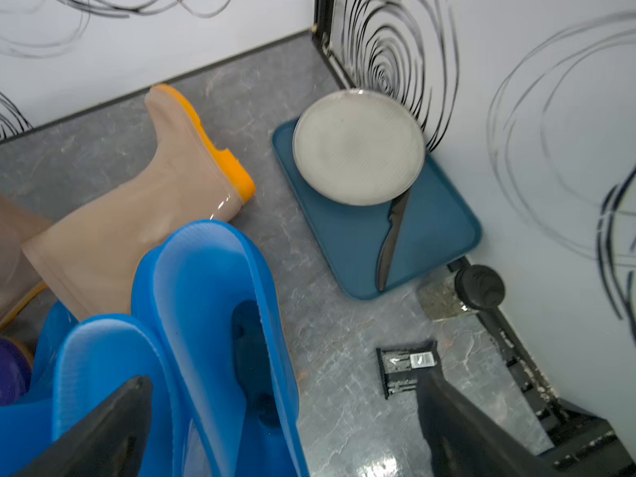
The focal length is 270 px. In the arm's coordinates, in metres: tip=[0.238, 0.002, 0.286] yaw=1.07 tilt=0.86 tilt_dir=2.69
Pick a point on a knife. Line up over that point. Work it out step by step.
Knife: at (400, 203)
Where the gripper would land: (297, 363)
Gap right in the picture ≈ 0.159 m
Gap up in the picture ≈ 0.211 m
Picture right, in the arm's axes = (cos(yaw), sin(yaw)) = (cos(1.07), sin(1.07)) = (0.480, 0.877)
Picture up, in the arm's axes = (-sin(yaw), cos(yaw)) = (-0.877, 0.480)
Move = gap right × picture right + gap up × picture up = 0.159 × (0.480, 0.877) + 0.211 × (-0.877, 0.480) = (-0.109, 0.241) m
New position = tip + move = (0.238, 0.002) + (-0.109, 0.241) = (0.129, 0.243) m
Distance to move = √((-0.109)² + 0.241²) = 0.265 m
Lined up already (within 0.02 m)? 0.265 ≥ 0.02, so no
